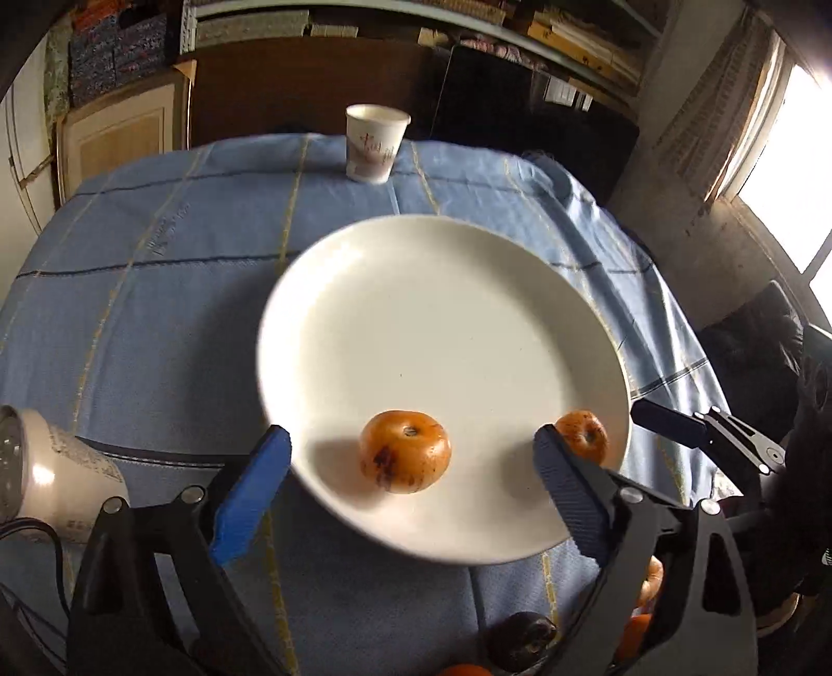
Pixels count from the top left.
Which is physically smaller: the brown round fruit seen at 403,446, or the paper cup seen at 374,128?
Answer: brown round fruit
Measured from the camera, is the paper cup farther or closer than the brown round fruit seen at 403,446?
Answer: farther
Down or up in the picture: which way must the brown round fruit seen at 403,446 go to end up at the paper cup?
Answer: up
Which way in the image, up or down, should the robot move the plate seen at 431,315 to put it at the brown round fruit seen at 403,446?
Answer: down
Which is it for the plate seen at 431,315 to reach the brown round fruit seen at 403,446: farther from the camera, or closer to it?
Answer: closer
